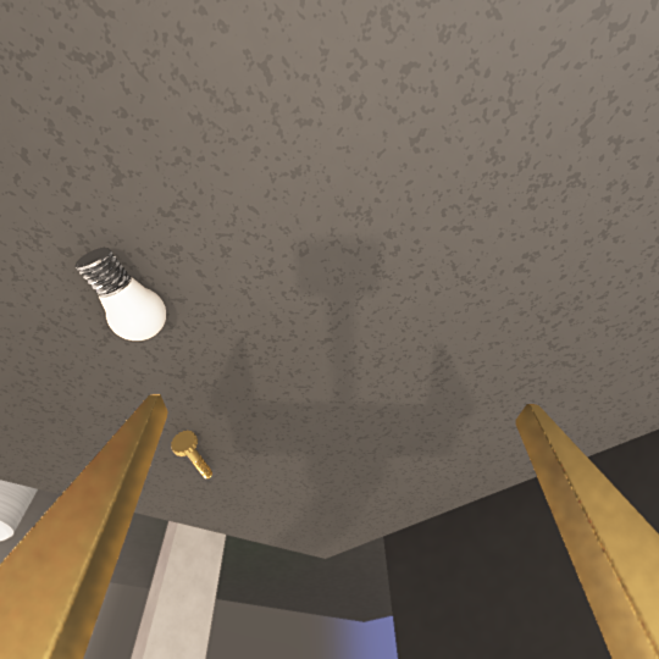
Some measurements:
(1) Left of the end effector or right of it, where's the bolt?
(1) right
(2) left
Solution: 2
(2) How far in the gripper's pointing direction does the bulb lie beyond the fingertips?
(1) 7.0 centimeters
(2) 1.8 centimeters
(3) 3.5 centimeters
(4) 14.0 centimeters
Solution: 1
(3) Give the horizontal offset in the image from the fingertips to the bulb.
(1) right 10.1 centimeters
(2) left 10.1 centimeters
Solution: 2
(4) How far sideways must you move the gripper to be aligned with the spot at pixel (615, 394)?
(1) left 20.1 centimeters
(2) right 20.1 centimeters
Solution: 2
